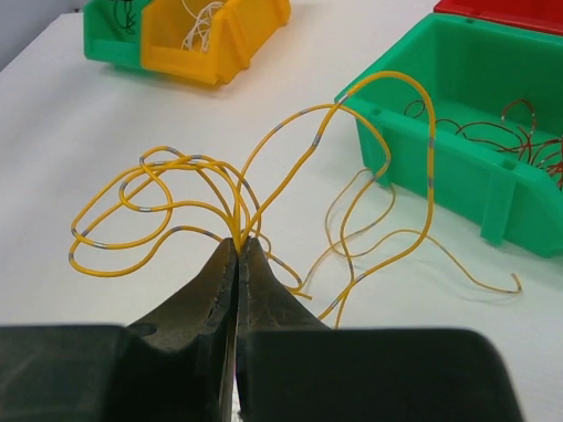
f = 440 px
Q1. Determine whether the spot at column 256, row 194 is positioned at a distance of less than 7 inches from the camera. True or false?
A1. False.

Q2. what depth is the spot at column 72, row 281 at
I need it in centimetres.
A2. Approximately 37.9 centimetres.

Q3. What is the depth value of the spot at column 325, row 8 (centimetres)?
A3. Approximately 53.3 centimetres.

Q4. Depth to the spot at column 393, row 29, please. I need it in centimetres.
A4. Approximately 47.3 centimetres.

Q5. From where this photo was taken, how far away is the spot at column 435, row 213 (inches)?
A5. Approximately 12.9 inches.

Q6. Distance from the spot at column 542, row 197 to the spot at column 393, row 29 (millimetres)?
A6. Approximately 303 millimetres.

